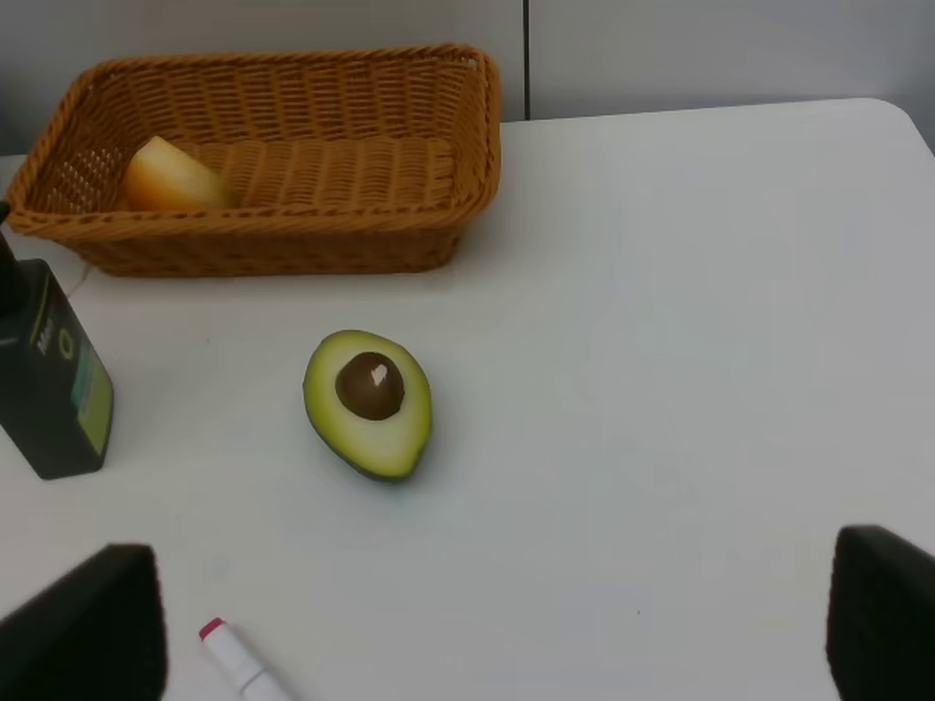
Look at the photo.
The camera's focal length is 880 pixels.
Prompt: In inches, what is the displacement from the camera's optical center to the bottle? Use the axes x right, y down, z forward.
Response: -7.7, 0.6, 16.8

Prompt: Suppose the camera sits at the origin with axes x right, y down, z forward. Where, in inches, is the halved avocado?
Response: -1.9, 0.8, 17.4

